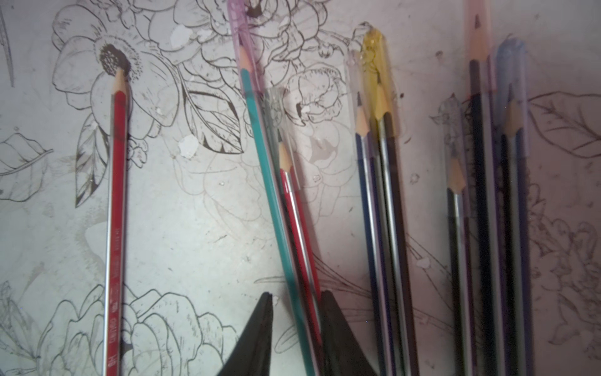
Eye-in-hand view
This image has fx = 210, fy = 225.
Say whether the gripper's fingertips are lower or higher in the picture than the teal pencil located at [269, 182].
lower

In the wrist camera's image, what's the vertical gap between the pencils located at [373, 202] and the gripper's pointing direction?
up 3.8 centimetres

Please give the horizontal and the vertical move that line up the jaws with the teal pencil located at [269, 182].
left 1.3 centimetres, up 4.3 centimetres

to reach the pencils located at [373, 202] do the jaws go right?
yes

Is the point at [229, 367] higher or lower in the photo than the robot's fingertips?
lower

